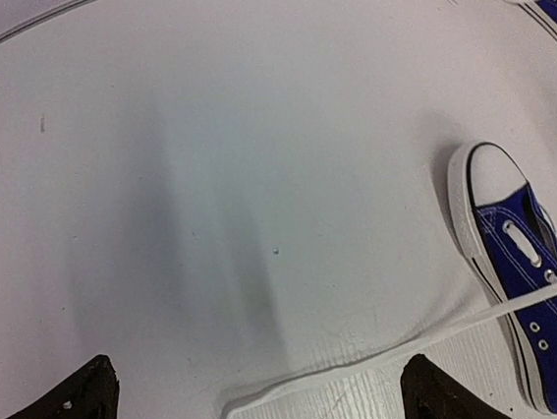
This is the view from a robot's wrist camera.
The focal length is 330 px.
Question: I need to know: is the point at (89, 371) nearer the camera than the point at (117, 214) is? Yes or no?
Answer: Yes.

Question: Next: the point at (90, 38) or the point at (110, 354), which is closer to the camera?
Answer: point at (110, 354)

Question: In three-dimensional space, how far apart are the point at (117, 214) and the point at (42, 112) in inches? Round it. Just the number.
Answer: 6

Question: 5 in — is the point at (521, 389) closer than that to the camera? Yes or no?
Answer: No.

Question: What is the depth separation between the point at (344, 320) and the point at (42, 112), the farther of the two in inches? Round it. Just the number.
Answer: 2

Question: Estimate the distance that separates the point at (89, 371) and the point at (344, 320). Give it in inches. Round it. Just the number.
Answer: 7

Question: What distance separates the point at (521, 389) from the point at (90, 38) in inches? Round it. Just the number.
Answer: 22

